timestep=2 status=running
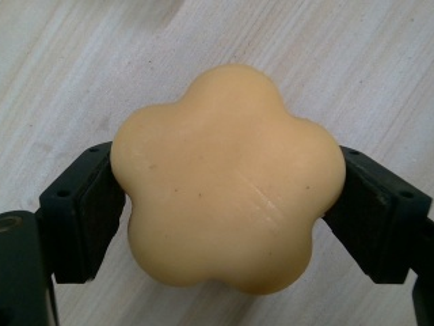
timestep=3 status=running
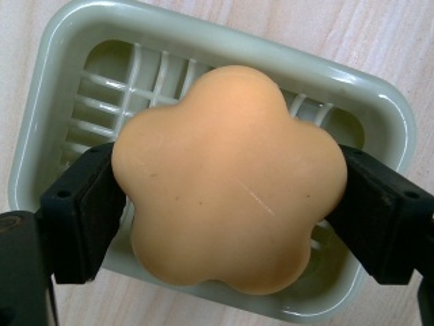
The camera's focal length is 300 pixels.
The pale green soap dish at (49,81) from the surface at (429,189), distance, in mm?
157 millimetres

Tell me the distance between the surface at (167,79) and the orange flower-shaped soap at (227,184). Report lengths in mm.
62 millimetres

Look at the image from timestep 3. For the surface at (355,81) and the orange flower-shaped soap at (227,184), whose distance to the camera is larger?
The surface at (355,81)

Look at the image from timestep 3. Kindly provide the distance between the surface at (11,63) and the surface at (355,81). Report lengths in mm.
135 millimetres

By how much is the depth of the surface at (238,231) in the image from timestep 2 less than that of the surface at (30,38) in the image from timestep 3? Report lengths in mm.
46 millimetres

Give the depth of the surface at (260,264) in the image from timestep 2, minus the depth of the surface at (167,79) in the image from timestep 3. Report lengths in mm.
-44 millimetres

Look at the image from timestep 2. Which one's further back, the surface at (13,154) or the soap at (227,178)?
The surface at (13,154)

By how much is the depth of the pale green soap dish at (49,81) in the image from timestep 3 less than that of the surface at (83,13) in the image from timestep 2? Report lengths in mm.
31 millimetres

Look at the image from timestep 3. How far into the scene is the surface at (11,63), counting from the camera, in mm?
120 millimetres

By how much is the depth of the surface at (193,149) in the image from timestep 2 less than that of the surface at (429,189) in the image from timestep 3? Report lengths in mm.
57 millimetres

